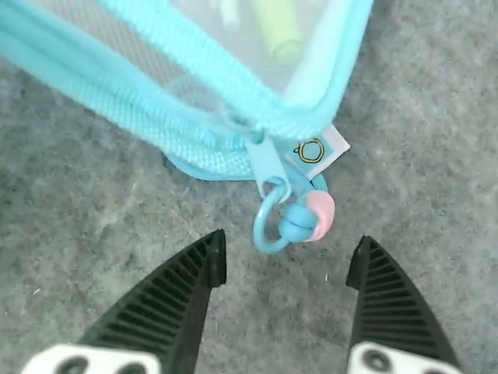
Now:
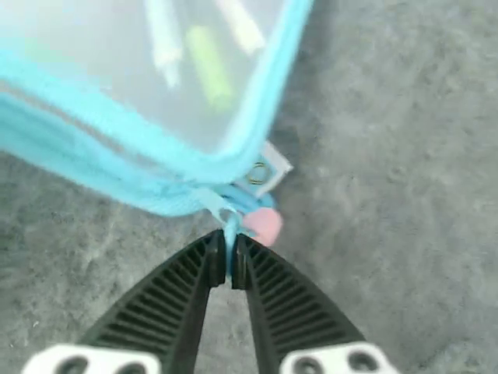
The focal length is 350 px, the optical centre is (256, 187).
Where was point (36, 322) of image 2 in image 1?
[36, 290]
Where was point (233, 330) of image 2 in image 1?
[262, 323]
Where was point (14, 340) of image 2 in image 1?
[9, 307]
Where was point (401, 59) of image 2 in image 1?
[472, 40]
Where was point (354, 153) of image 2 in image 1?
[413, 137]
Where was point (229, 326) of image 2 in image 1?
[256, 316]
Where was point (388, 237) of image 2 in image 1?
[443, 235]
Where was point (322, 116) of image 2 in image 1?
[381, 92]
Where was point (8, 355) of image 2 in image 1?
[0, 325]
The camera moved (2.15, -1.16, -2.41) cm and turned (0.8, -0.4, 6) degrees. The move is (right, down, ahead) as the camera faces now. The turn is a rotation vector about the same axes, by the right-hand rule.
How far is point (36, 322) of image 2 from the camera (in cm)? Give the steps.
In image 1: (36, 290)
Lens distortion: small
Corrected for the turn = (36, 290) rotated by (-0.8, 0.4, -6) degrees = (51, 317)
Shift in x = 51 - 36 = 15 px
Pixels from centre = 51 - 256 = -205 px
Depth = (focal length * move right - pixels from centre * move ahead) / shift = (350 * 2.15 - (-205) * (-2.41)) / 15 = (752.5 - 494.05) / 15 = 258.45 / 15 = 17.2 cm
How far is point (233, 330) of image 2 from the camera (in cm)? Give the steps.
In image 1: (262, 323)
Lens distortion: small
Corrected for the turn = (262, 323) rotated by (-0.8, 0.4, -6) degrees = (279, 327)
Shift in x = 279 - 233 = 46 px
Pixels from centre = 279 - 256 = 23 px
Depth = (focal length * move right - pixels from centre * move ahead) / shift = (350 * 2.15 - 23 * (-2.41)) / 46 = (752.5 - (-55.43)) / 46 = 807.93 / 46 = 17.6 cm
